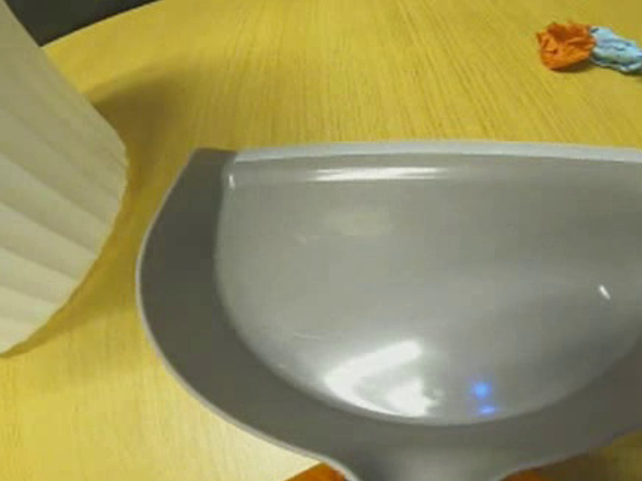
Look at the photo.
Q: the depth at the point at (570, 319)?
A: 14.0 centimetres
Q: is the point at (280, 141) nearer to camera compared to the grey dustpan at (439, 278)
Reply YES or NO.
A: NO
Q: How far is the point at (140, 341) from where the picture was taken?
A: 18.9 centimetres
Q: Need the closer of the point at (289, 309) and the point at (423, 367) to the camera.
A: The point at (423, 367)
Q: Can you tell me whether the point at (466, 419) or the point at (299, 236) is closer to the camera?
A: The point at (466, 419)
